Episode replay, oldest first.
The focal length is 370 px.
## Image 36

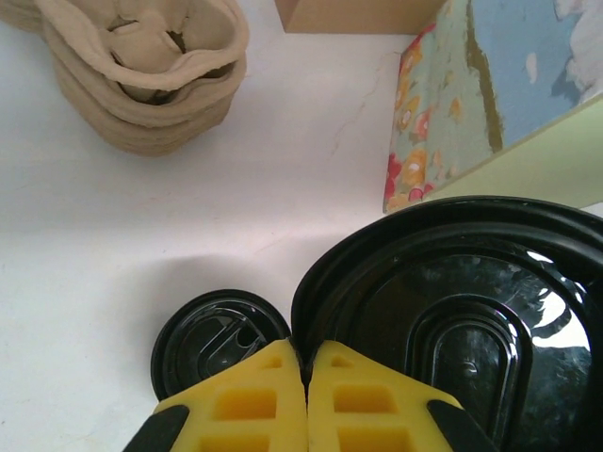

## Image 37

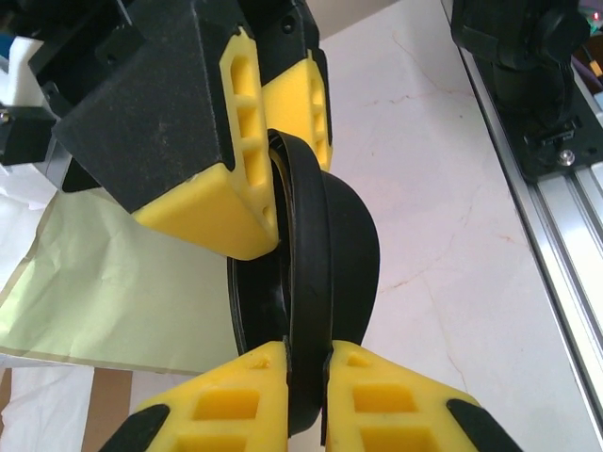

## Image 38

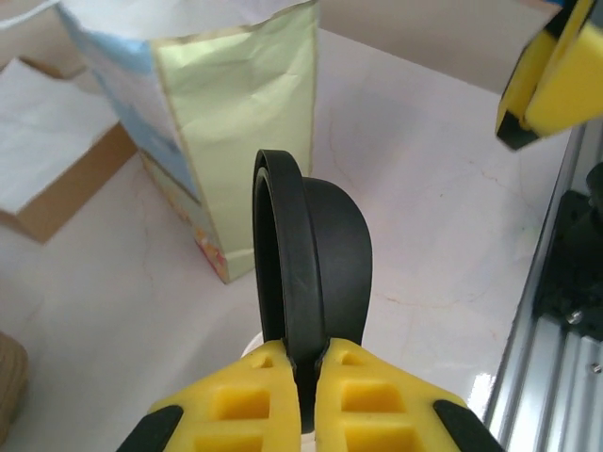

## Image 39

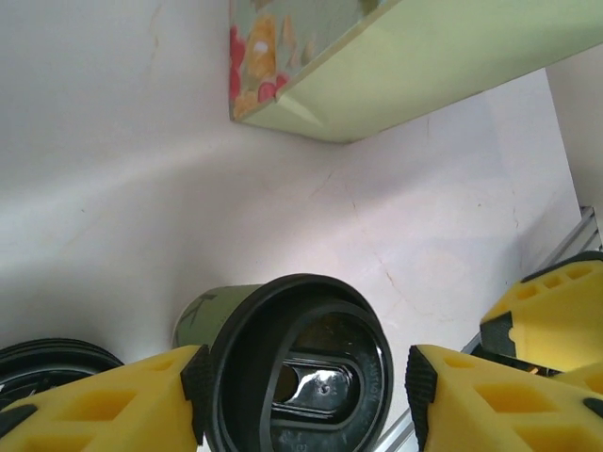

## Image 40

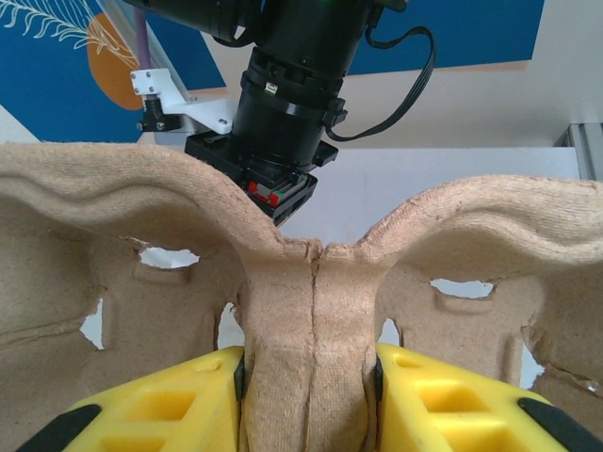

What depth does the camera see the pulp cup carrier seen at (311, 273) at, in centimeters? ~7.8 cm
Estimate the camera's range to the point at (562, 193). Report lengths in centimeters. ~7.7 cm
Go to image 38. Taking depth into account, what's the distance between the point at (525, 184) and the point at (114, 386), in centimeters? ~54.0 cm
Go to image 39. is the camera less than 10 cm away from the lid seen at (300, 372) No
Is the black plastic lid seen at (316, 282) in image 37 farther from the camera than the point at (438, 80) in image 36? No
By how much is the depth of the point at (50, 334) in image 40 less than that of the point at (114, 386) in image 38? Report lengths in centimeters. 22.0 cm
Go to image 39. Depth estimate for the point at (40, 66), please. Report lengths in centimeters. ~19.9 cm
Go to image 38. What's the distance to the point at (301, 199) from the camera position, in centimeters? ~9.1 cm
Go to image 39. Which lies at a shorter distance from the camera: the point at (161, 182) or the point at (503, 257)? The point at (161, 182)
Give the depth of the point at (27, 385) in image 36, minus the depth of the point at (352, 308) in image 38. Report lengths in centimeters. 13.7 cm
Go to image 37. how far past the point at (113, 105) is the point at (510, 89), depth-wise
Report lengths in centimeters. ~25.0 cm
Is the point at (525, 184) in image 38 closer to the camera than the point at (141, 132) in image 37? No
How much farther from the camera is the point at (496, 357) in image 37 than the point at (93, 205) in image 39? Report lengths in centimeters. 9.0 cm
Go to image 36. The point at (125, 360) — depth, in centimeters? ~26.0 cm
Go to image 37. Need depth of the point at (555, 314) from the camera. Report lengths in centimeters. ~29.3 cm
